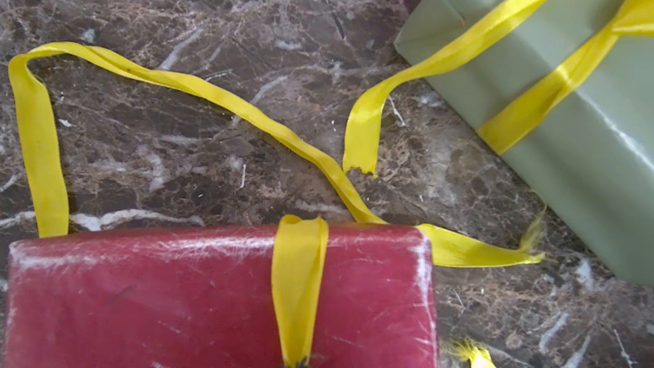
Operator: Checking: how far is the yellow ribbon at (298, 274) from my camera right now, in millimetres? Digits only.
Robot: 98
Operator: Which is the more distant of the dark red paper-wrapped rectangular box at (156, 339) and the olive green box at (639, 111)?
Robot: olive green box
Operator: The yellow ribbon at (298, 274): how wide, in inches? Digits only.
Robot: 0.6
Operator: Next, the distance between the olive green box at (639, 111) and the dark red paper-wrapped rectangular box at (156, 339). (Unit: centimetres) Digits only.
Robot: 18.3
